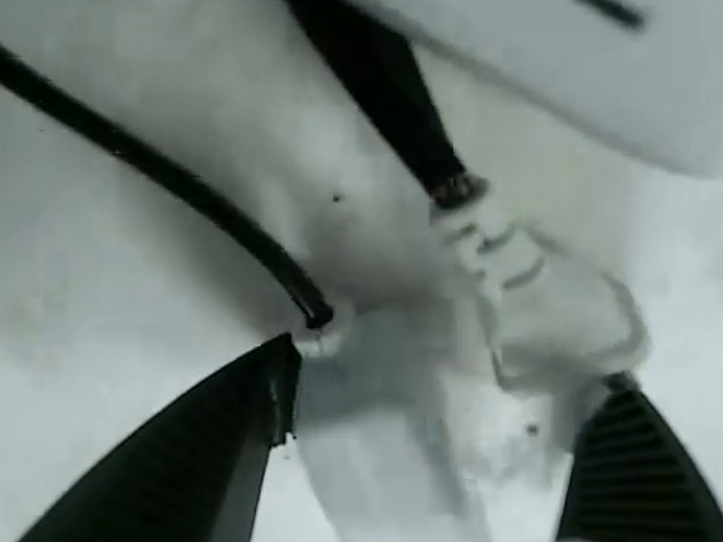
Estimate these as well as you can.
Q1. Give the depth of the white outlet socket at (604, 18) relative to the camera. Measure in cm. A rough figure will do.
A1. Somewhere near 6 centimetres.

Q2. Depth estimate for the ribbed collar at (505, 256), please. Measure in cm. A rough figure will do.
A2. Around 10 centimetres.

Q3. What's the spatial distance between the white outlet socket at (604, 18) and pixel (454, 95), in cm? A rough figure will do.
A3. I get 3 centimetres.

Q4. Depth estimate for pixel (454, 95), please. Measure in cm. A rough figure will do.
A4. Pixel (454, 95) sits about 9 centimetres away.

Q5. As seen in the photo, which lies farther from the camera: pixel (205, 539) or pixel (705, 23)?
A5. Pixel (205, 539) lies farther out.

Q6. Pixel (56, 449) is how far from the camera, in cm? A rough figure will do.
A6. The camera is 14 centimetres from pixel (56, 449).

